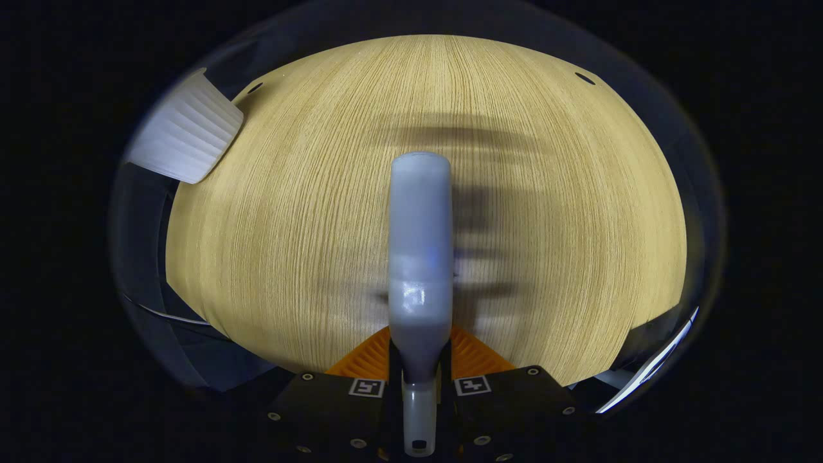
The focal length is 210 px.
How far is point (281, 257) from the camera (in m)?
0.163
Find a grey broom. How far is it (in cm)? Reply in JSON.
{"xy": [420, 258], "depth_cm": 9.8}
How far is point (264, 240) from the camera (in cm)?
16.8
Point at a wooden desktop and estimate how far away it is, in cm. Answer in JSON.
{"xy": [290, 224], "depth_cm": 16.6}
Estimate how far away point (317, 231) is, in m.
0.162
